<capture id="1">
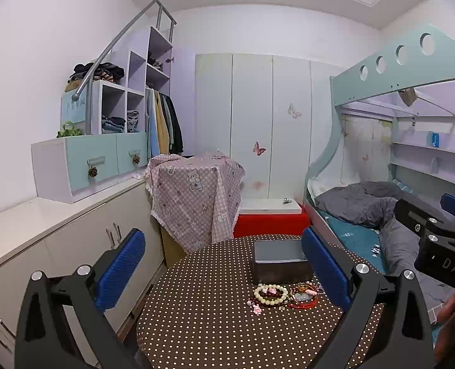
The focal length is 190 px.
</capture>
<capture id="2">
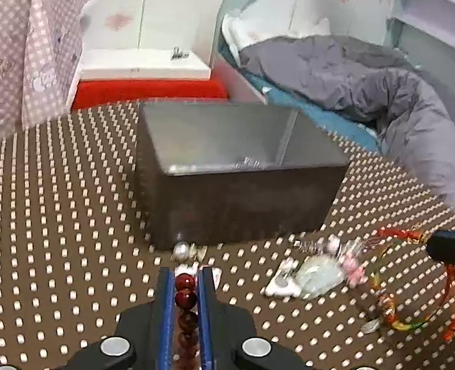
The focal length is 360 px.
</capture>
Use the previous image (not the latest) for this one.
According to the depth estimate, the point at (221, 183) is one hundred sixteen centimetres from the camera.
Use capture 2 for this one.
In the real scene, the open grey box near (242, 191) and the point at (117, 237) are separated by nine centimetres, point to point.
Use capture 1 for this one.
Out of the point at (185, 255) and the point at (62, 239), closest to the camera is the point at (62, 239).
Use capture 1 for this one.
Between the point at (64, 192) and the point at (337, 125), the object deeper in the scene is the point at (337, 125).
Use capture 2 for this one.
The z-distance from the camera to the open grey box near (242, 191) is twenty-three centimetres.
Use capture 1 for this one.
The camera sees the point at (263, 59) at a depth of one hundred fifty-nine centimetres.
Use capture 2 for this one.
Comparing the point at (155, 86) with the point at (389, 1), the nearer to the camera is the point at (155, 86).
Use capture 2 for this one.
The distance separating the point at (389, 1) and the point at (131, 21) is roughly one hundred fifty-six centimetres.
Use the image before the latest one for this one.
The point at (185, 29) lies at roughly one hundred fifty-four centimetres from the camera.
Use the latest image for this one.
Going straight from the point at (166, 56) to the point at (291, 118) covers one hundred thirty-eight centimetres.
